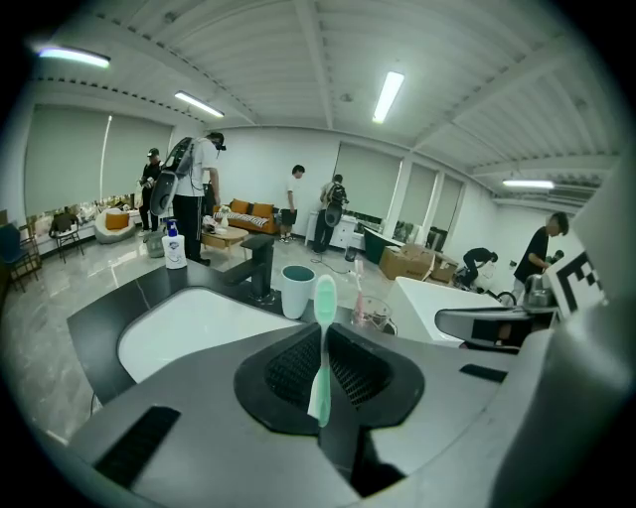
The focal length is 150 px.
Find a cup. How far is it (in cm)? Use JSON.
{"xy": [294, 297], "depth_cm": 32.1}
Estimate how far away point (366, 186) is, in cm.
339.4
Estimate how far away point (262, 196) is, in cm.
356.6
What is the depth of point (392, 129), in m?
2.480
